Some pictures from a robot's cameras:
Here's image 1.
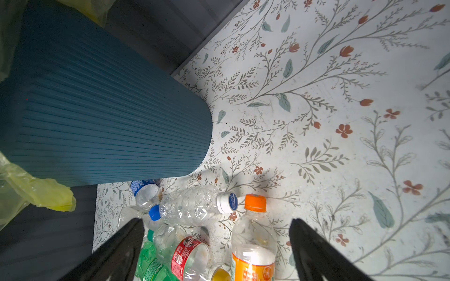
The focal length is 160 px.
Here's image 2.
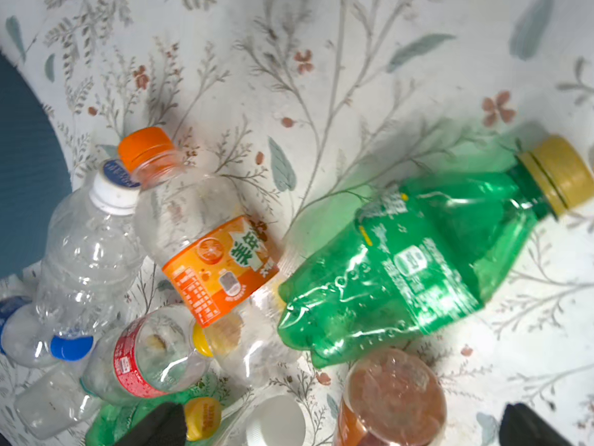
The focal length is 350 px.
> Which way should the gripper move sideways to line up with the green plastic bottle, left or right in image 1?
left
